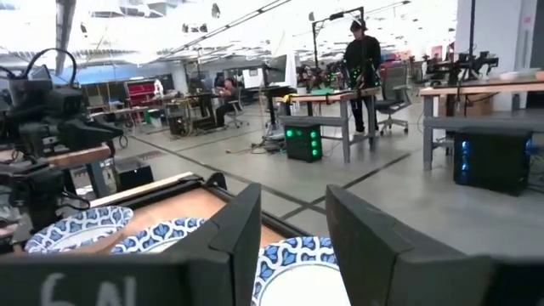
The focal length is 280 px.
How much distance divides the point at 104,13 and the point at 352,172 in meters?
5.031

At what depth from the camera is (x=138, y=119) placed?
6001mm

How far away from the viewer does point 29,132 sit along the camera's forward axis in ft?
1.631

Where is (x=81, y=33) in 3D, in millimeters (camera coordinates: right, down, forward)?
(-3343, -2074, 4804)

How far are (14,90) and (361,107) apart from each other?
146.45 inches

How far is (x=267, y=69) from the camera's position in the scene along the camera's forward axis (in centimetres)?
405.9

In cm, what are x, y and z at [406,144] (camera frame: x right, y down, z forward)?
(187.8, -8.9, 379.6)

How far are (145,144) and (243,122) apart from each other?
215.3cm

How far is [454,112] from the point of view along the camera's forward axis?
9.714 ft

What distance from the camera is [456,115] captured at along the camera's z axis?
2920 mm

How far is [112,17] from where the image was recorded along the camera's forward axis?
4.904 meters

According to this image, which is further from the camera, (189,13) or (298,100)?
(189,13)

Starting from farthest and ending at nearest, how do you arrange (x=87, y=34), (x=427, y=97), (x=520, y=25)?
(x=87, y=34) > (x=520, y=25) > (x=427, y=97)

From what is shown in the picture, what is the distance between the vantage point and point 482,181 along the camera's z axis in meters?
2.371

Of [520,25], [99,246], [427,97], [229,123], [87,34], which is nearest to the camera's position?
[99,246]

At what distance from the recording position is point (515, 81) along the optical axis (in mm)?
2144

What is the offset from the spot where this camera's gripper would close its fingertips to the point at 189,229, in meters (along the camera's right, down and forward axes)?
(-0.168, 0.131, 0.420)

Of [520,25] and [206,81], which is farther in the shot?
[206,81]

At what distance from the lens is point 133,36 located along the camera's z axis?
508.8cm

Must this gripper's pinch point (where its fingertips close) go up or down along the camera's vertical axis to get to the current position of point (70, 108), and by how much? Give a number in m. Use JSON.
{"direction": "up", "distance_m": 0.105}

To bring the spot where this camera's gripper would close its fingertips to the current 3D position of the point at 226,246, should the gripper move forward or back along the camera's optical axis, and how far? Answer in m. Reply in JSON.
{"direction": "back", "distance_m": 0.048}

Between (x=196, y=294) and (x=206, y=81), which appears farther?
(x=206, y=81)

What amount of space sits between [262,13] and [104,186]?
4596 mm

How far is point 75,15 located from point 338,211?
624.3cm

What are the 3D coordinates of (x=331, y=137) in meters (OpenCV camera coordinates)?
(0.850, -0.200, 3.903)

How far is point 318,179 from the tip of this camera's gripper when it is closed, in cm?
297.0

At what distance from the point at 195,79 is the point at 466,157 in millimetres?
4781
